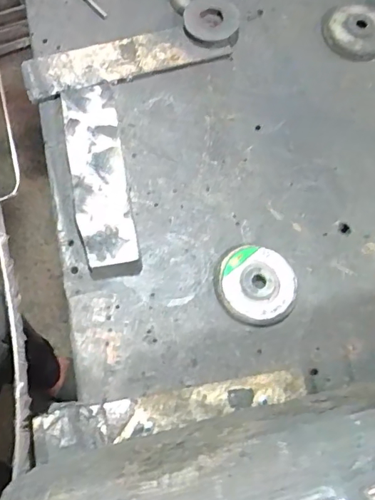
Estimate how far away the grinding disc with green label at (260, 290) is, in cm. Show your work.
Endpoints: (214, 285), (297, 285)
True span ~ 8.7 cm
Apparent span = 297 - 214 = 83 px
Focal length ~ 480 px
Distance from the camera = focal length * true span / apparent span = 480 * 8.7 / 83 = 50.3 cm
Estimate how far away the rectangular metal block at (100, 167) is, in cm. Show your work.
Endpoints: (83, 88), (112, 267)
True span ~ 20.9 cm
Apparent span = sqrt((112 - 83)**2 + (267 - 88)**2) = 181 px
Distance from the camera = focal length * true span / apparent span = 480 * 20.9 / 181 = 55.4 cm
